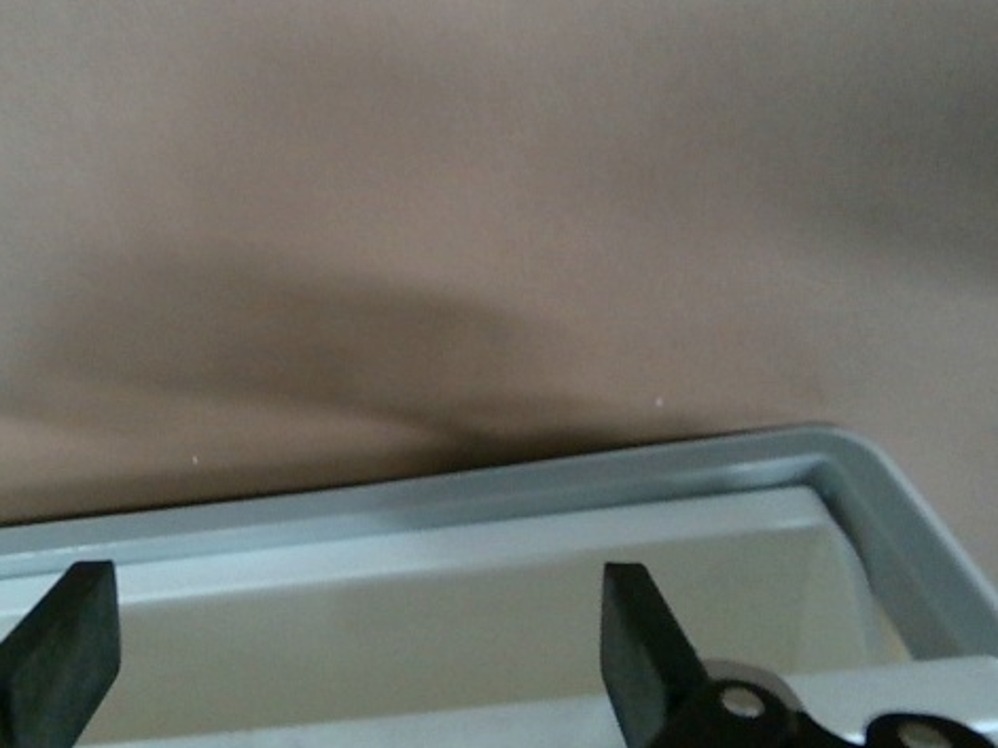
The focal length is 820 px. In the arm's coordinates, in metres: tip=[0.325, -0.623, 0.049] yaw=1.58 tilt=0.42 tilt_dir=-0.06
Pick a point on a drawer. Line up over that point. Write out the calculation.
Drawer: at (363, 577)
Where the gripper would land: (359, 609)
Error right in the picture ≈ -0.002 m
Error up in the picture ≈ -0.023 m, ignoring height (the point only appears above the landing spot because of the viewpoint)
Picture right, in the arm's axes = (cos(yaw), sin(yaw)) = (cos(1.58), sin(1.58)) = (-0.009, 1.000)
Picture up, in the arm's axes = (-sin(yaw), cos(yaw)) = (-1.000, -0.009)
Move = error right * picture right + error up * picture up = -0.002 * (-0.009, 1.000) + (-0.023) * (-1.000, -0.009) = (0.023, -0.002) m
Goal = tip + move = (0.325, -0.623) + (0.023, -0.002) = (0.348, -0.625) m
Length of the move = sqrt(0.023^2 + (-0.002)^2) = 0.023 m
Lined up before moving (within 0.02 m)? 0.023 >= 0.02, so no
